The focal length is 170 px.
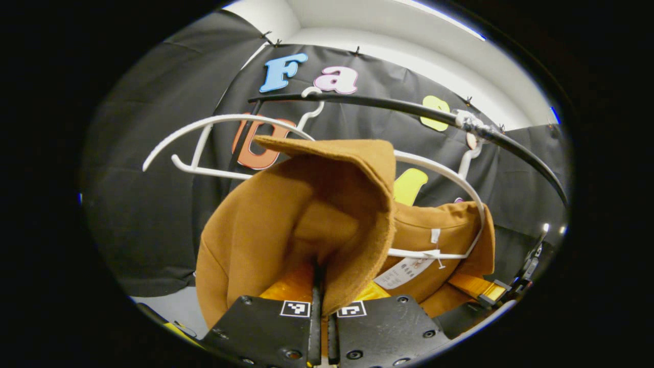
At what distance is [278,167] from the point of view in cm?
10.7

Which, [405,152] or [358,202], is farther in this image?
[405,152]

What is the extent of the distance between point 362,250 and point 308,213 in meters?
0.045

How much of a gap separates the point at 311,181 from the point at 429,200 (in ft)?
2.307

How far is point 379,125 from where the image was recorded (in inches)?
26.19

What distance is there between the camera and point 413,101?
0.628 metres

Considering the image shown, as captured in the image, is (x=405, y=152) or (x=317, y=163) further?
(x=405, y=152)

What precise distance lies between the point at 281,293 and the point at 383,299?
0.189 feet

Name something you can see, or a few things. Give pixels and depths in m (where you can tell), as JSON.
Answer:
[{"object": "brown garment", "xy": [265, 235], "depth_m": 0.097}, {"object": "black rail", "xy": [388, 105], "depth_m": 0.169}, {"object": "empty white hanger", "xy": [200, 149]}]

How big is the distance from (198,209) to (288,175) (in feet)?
2.927

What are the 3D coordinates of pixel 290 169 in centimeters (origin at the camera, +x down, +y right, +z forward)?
(-1.3, -2.6, 10.7)

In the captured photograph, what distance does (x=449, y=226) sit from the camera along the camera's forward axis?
151 millimetres

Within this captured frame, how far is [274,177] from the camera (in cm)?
10.5

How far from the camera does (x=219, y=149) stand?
65.7cm

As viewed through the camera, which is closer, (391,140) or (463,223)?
(463,223)

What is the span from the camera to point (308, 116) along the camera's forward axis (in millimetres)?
233

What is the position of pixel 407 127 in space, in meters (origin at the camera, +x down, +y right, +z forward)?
(-0.309, 0.349, 0.649)

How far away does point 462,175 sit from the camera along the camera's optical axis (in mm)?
124
